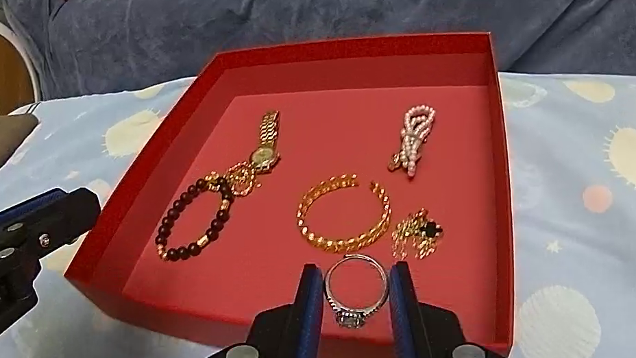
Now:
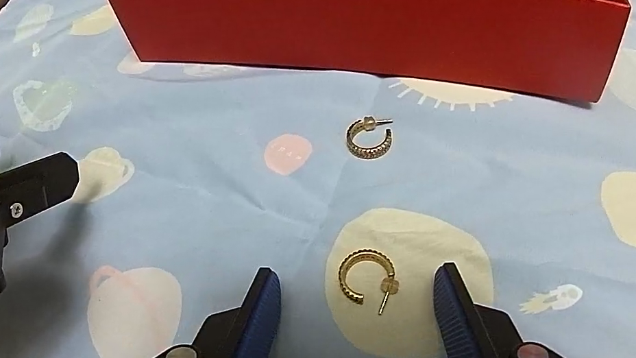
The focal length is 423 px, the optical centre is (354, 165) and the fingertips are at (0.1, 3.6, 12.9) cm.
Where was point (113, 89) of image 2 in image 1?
[92, 344]
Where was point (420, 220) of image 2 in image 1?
out of view
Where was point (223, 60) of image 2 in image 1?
[173, 333]
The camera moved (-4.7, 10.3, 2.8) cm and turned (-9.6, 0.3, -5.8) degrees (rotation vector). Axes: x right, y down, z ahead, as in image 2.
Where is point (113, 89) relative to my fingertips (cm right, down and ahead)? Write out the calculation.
Same point in image 1: (92, 344)
Lens distortion: too large to triangulate
Depth ≈ 20.3 cm
Right of the camera ≈ -13.3 cm
Down from the camera ≈ -4.2 cm
Offset = (right, down, depth) − fingertips = (-13.3, -4.2, 20.3) − (0.1, 3.6, 12.9) = (-13.4, -7.8, 7.4) cm
If I closed now, would that point be between the fingertips? no
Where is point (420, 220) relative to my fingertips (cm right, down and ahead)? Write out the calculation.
Same point in image 1: out of view, so can't triangulate
Depth ≈ 14.0 cm
Right of the camera = (x − centre x) × depth ÷ focal length = (420 − 354) × 14.0 ÷ 423 = 2.2 cm
Down from the camera = (y − centre y) × depth ÷ focal length = (220 − 165) × 14.0 ÷ 423 = 1.8 cm
Offset = (right, down, depth) − fingertips = (2.2, 1.8, 14.0) − (0.1, 3.6, 12.9) = (2.1, -1.8, 1.1) cm
If I closed now, would that point be between the fingertips? no
